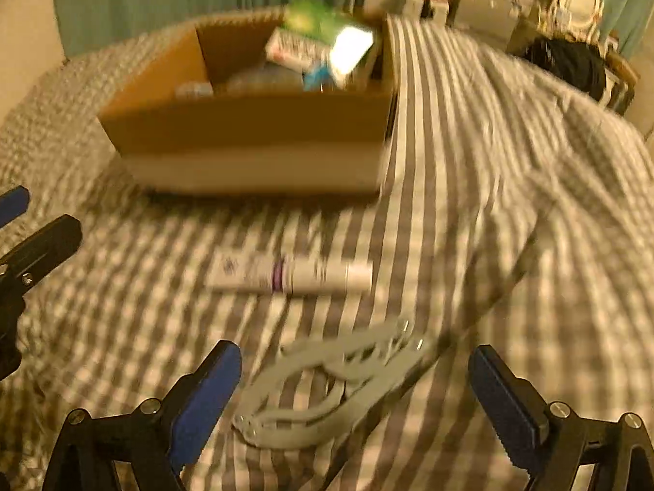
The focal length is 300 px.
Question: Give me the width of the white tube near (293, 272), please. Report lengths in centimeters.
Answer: I'd say 2.8 cm.

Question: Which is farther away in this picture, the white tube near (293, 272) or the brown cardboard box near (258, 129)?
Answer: The white tube lies farther out.

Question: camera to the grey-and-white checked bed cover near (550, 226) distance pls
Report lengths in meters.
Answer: It's about 0.189 m away.

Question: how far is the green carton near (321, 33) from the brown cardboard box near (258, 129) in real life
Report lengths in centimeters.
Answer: They're about 12.1 cm apart.

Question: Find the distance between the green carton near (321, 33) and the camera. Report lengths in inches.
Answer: I'd estimate 7.8 in.

